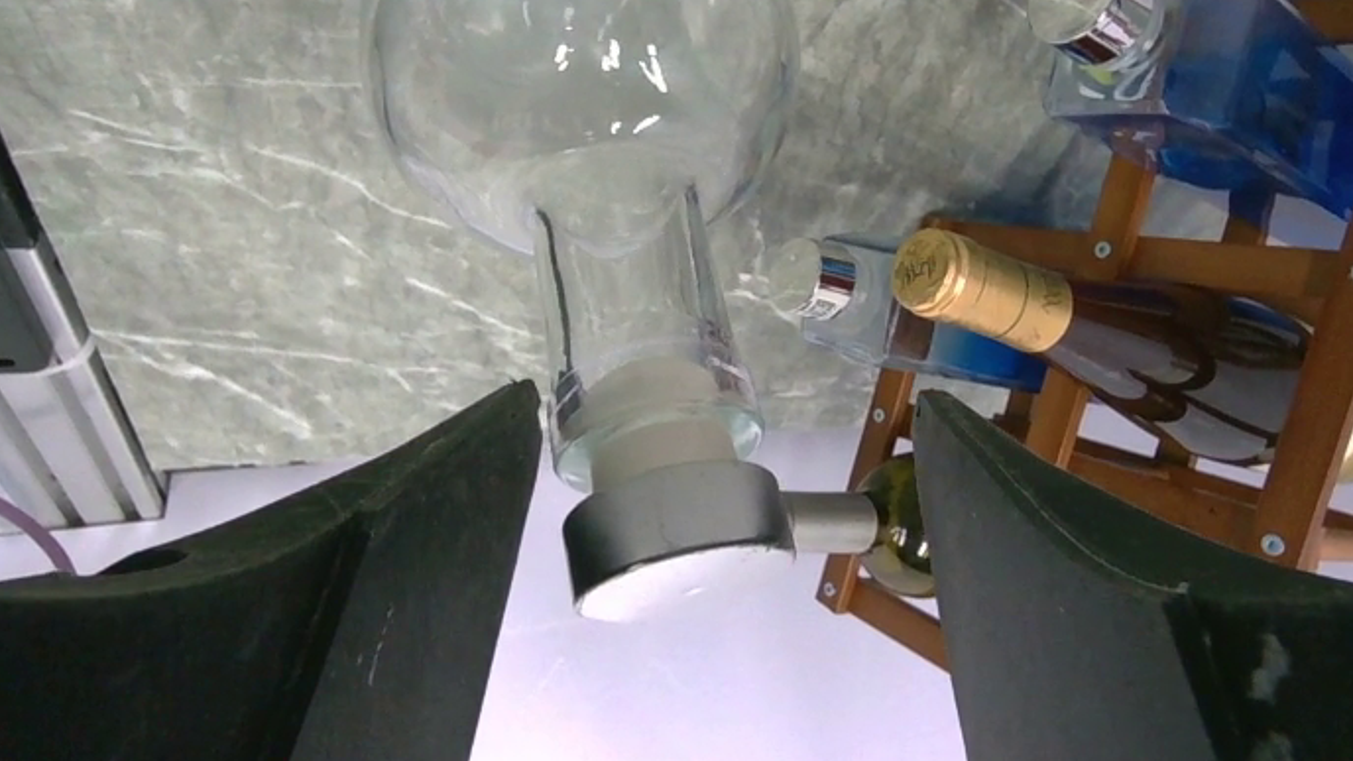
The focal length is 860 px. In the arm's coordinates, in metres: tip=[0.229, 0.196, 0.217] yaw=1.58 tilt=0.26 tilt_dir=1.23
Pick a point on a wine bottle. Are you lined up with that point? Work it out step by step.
Wine bottle: pixel (1188, 354)
Going straight down, the gripper lands: above the image
Offset right in the image ≈ 0.195 m
Offset up in the image ≈ -0.154 m
Image right, in the arm's axes = (cos(yaw), sin(yaw)) = (cos(1.58), sin(1.58)) = (-0.009, 1.000)
Image up, in the arm's axes = (-sin(yaw), cos(yaw)) = (-1.000, -0.009)
Move = offset right × image right + offset up × image up = 0.195 × (-0.009, 1.000) + (-0.154) × (-1.000, -0.009) = (0.152, 0.196) m
Target = tip + move = (0.229, 0.196) + (0.152, 0.196) = (0.381, 0.392) m
Length of the move = √(0.152² + 0.196²) = 0.248 m
Lined up (within 0.02 m)? 0.248 ≥ 0.02, so no
